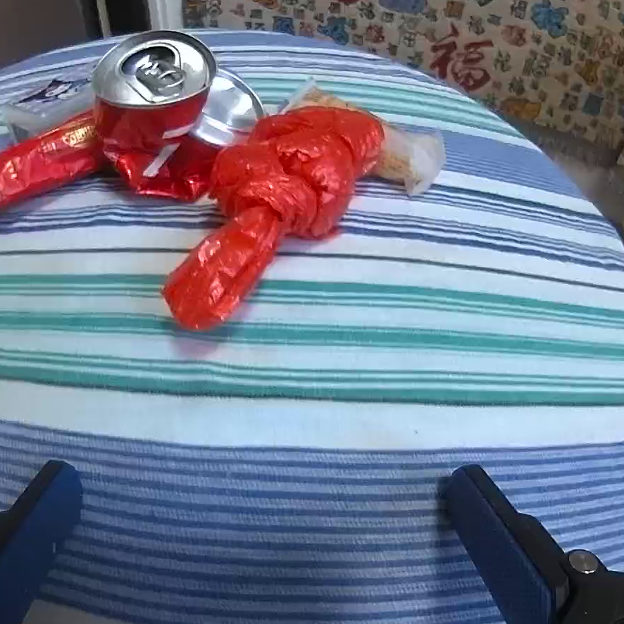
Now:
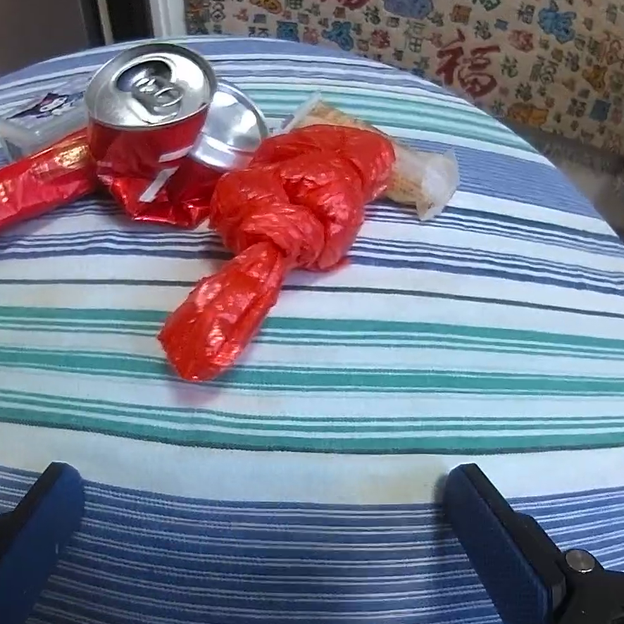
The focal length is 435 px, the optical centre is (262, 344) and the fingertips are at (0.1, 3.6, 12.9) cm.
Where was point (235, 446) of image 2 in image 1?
[233, 395]
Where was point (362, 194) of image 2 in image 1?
[352, 168]
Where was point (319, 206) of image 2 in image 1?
[312, 177]
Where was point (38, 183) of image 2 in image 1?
[45, 161]
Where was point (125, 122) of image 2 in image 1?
[130, 102]
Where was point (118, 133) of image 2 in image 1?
[124, 111]
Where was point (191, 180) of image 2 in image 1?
[192, 157]
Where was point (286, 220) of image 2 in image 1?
[281, 187]
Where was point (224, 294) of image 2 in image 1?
[224, 250]
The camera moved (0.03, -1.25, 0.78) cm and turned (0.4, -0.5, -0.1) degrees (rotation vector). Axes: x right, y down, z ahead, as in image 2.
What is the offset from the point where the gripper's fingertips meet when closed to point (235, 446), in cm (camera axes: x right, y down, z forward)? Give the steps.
In image 1: (233, 395)
Lens distortion: small
With the camera's turn undone = (233, 395) rotated by (-0.4, 0.5, 0.1) degrees = (237, 398)
Disparity in y = 398 − 446 = -48 px
Pixels from centre = 398 − 344 = 54 px
Depth = (focal length × move down − pixels from centre × move ahead) ÷ disparity = (435 × (-1.25) − 54 × 0.78) ÷ (-48) = (-543.75 − 42.12) ÷ (-48) = -585.87 ÷ (-48) = 12.2 cm
Right of the camera = (x − centre x) × depth ÷ focal length = (235 − 262) × 12.2 ÷ 435 = -0.8 cm
Down from the camera = (y − centre y) × depth ÷ focal length = (446 − 344) × 12.2 ÷ 435 = 2.9 cm
From the fingertips = (right, down, depth) − fingertips = (-0.8, 2.9, 12.2) − (0.1, 3.6, 12.9) = (-0.9, -0.7, -0.7) cm
Would closing now pinch that exact spot? yes
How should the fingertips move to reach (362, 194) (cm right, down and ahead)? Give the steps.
In image 1: (352, 168)
Lens distortion: too large to triangulate
Estimated depth ≈ 14.4 cm
Right of the camera ≈ 3.5 cm
Down from the camera ≈ -5.3 cm
From the fingertips = (right, down, depth) − fingertips = (3.5, -5.3, 14.4) − (0.1, 3.6, 12.9) = (3.4, -8.9, 1.5) cm
Would closing now pinch that exact spot? no
